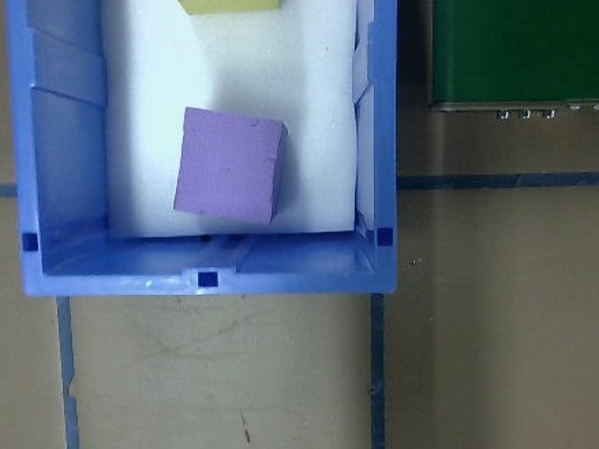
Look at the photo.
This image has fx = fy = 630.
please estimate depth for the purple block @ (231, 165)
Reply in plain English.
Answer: From the lens, the purple block @ (231, 165) is about 381 mm away.
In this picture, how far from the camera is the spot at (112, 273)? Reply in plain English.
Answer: The distance from the camera to the spot at (112, 273) is 350 mm.
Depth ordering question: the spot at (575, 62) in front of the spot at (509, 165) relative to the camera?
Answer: Yes.
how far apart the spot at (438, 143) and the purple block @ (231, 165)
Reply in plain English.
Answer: The real-world distance between the spot at (438, 143) and the purple block @ (231, 165) is approximately 168 mm.
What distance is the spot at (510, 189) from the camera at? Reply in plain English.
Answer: In camera coordinates, the spot at (510, 189) has a depth of 468 mm.
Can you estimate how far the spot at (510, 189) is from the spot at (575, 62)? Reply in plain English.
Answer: Measured point to point, the spot at (575, 62) and the spot at (510, 189) are 109 mm apart.
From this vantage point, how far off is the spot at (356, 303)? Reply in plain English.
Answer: From the viewpoint of this photo, the spot at (356, 303) is 481 mm away.
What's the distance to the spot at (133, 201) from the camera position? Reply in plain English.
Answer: Measured from the camera, the spot at (133, 201) is 441 mm away.
